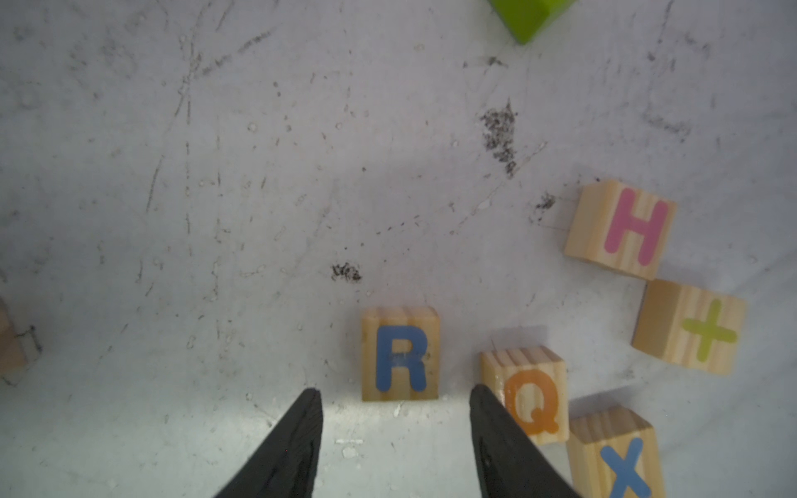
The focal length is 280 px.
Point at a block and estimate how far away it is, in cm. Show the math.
Pixel: (624, 218)
Endpoints: (607, 268), (633, 188)
Apparent size = √((633 − 607)² + (268 − 188)²) = 84 px
Actual size ≈ 3.0 cm
Distance = focal length × actual size ÷ apparent size = 280 × 3.0 ÷ 84 = 10.0 cm
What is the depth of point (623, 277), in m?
0.12
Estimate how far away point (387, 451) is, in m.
0.12
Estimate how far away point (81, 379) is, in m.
0.11
